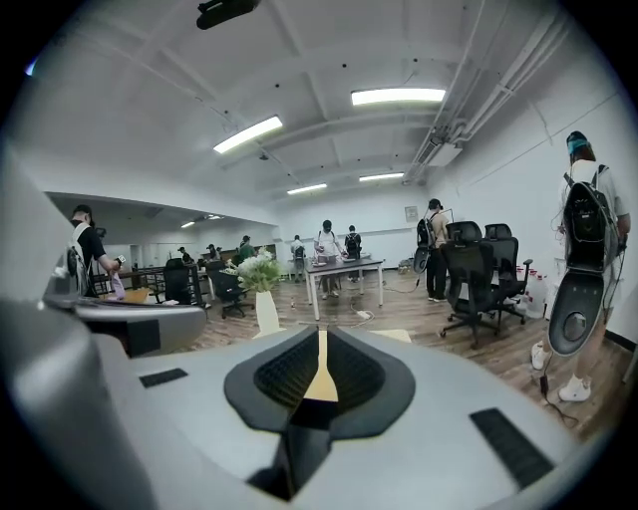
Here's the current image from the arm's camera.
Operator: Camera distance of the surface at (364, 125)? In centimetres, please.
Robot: 222.3 cm.
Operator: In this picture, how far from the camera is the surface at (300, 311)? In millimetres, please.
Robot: 2400 mm.
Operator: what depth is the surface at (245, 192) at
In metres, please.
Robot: 3.869 m.
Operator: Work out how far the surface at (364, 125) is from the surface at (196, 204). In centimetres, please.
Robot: 351.4 cm.
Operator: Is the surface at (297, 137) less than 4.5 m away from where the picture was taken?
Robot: Yep.
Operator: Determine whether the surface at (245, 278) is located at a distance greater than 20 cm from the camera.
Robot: Yep.
